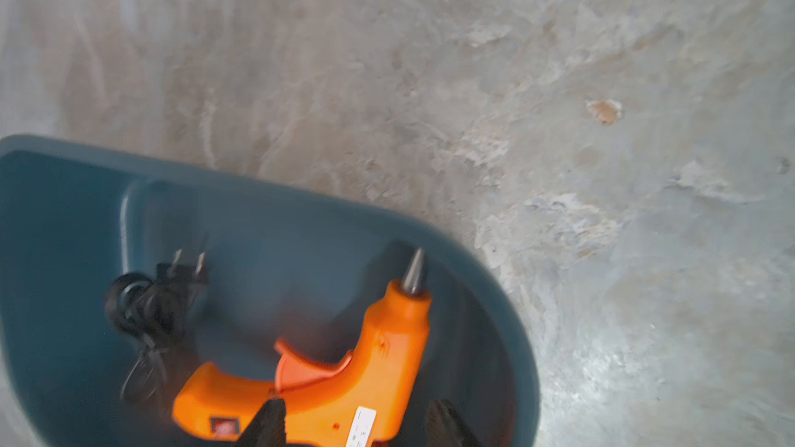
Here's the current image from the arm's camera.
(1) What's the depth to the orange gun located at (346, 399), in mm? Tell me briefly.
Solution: Approximately 140 mm.
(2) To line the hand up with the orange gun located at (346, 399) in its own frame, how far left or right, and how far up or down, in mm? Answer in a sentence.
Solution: It's 5 mm left and 36 mm down.
